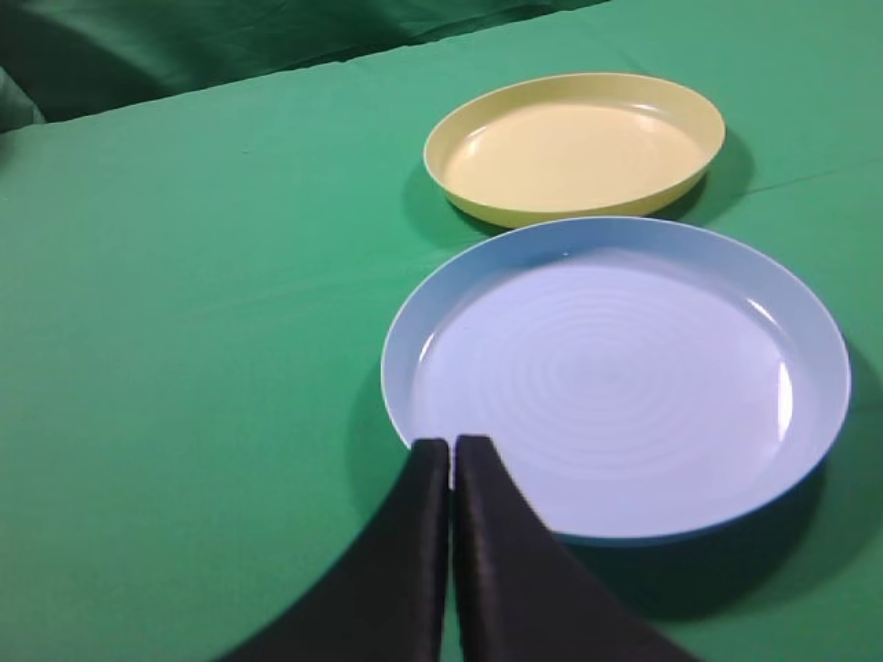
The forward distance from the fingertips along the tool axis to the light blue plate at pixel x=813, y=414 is 0.138 m.
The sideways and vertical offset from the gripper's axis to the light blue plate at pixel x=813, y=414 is 0.144 m right and 0.064 m down.
